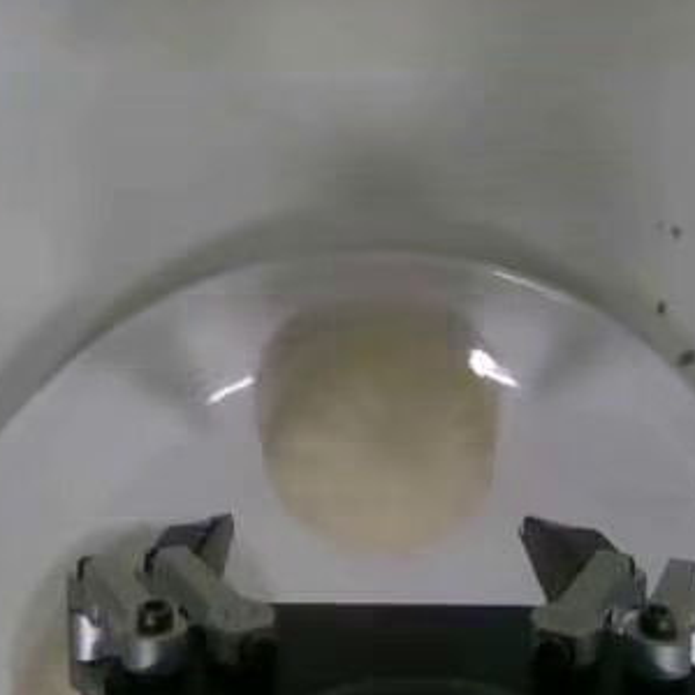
In reality, the baozi is 0.086 m wide.
